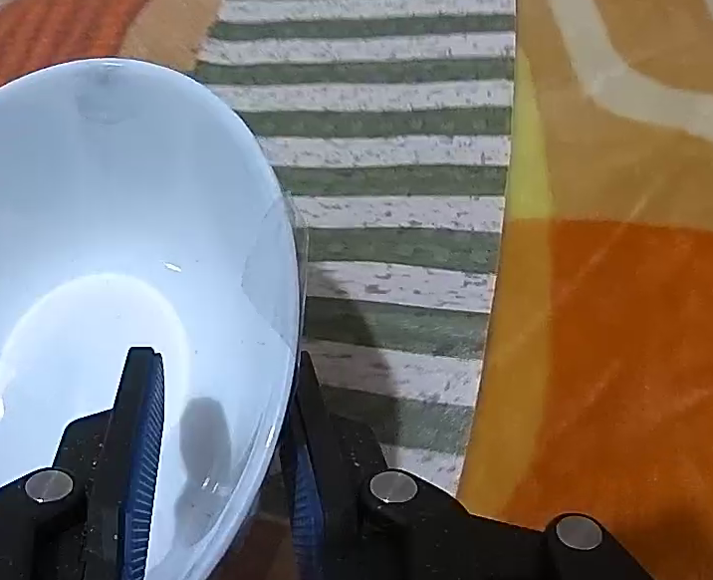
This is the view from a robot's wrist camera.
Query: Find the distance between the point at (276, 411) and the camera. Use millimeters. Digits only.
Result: 94
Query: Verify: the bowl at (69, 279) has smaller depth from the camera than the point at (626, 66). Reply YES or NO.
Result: YES
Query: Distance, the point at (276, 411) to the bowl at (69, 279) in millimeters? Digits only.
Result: 99
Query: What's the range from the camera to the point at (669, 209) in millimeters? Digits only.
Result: 170
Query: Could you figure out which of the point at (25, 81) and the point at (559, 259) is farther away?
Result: point at (559, 259)
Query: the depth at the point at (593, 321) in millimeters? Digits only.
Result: 160
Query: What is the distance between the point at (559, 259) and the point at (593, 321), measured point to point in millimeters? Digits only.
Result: 20
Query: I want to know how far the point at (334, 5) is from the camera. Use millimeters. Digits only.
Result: 235
